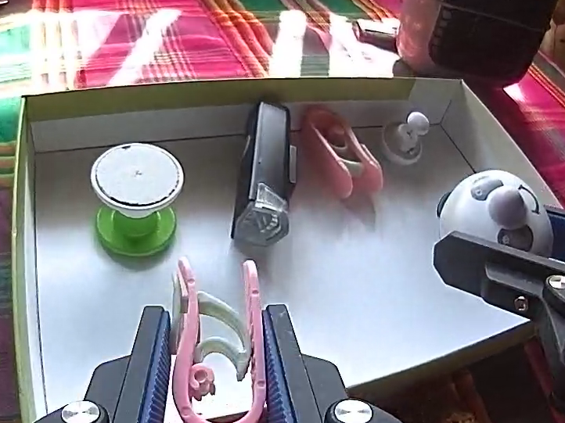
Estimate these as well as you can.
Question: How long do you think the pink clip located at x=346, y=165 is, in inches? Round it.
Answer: 2

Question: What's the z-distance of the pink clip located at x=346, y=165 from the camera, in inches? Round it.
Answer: 9

